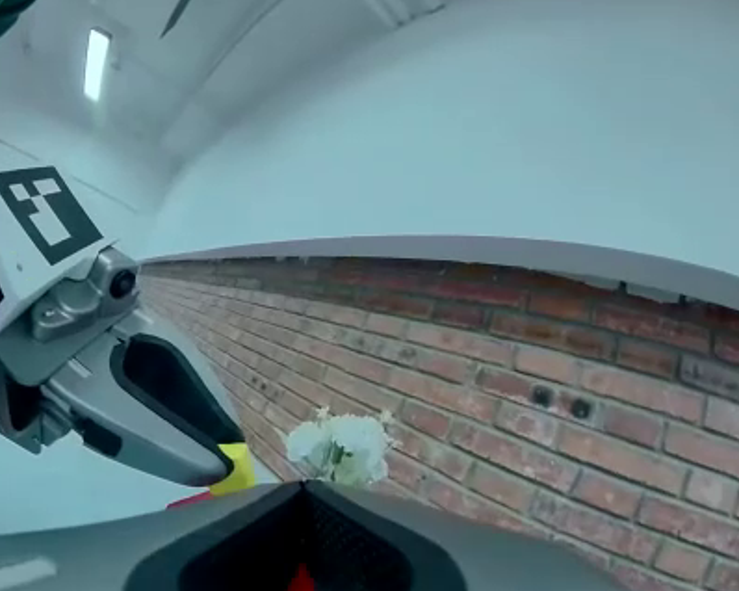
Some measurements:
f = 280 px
depth of the surface at (439,179) = 668 mm.
less depth (the surface at (409,274) vs the surface at (507,145)) = The surface at (507,145).
measured depth of the surface at (348,396) = 686 mm.
depth gap the surface at (145,212) vs the surface at (363,394) = 2616 mm.
straight-line distance the surface at (507,145) to the surface at (363,394) = 669 mm.
the surface at (392,274) range from camera = 792 mm.
3D distance between the surface at (439,179) and the surface at (392,274) = 269 mm.
the surface at (409,274) / the surface at (145,212) distance = 4306 mm.
